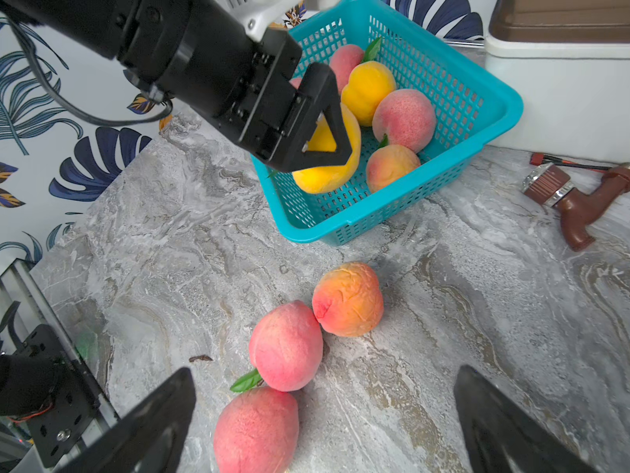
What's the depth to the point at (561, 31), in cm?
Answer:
About 20.9 centimeters.
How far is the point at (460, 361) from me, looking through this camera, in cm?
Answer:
About 25.6 centimeters.
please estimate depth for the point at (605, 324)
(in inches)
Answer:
About 9.2 inches.
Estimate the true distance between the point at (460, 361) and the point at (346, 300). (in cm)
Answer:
About 12.8 centimeters.
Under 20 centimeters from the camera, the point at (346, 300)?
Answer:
Nope.
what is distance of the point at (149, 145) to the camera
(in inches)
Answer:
About 23.5 inches.
